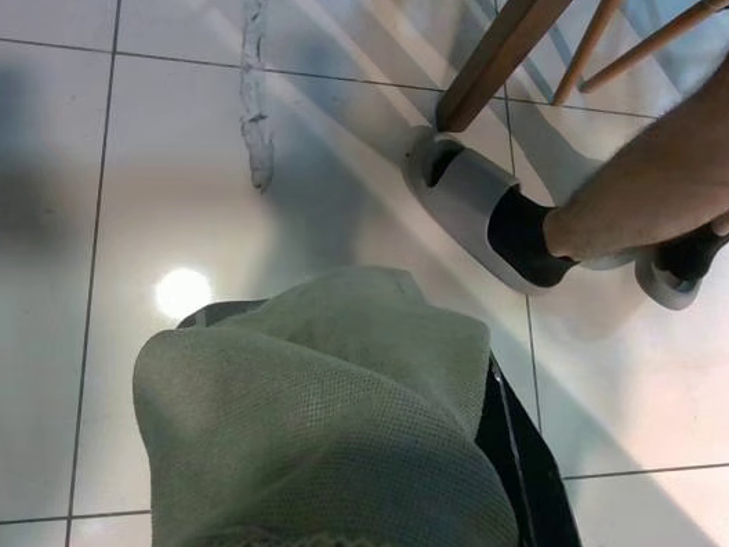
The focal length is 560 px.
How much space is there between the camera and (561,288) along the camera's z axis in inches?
31.48

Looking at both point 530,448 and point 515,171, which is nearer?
point 530,448

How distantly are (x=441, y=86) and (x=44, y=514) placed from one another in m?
0.735

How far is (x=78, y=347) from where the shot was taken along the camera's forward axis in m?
0.659

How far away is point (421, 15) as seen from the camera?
0.860m

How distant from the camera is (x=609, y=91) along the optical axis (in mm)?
904

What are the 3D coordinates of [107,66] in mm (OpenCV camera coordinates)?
(-332, -267, 744)

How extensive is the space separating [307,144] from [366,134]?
0.280 ft

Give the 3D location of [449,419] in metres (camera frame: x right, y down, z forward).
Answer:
(0.011, 0.019, 0.073)

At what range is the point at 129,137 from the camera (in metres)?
0.728

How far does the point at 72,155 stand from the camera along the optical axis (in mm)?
710

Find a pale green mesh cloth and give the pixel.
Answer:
(326, 439)

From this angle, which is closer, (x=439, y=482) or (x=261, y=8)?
(x=439, y=482)

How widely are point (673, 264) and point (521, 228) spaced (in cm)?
23.3

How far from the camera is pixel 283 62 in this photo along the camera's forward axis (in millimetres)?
794

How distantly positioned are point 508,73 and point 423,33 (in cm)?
23.9

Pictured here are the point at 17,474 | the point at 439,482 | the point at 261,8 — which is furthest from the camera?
the point at 261,8

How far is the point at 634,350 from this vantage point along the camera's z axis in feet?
2.641
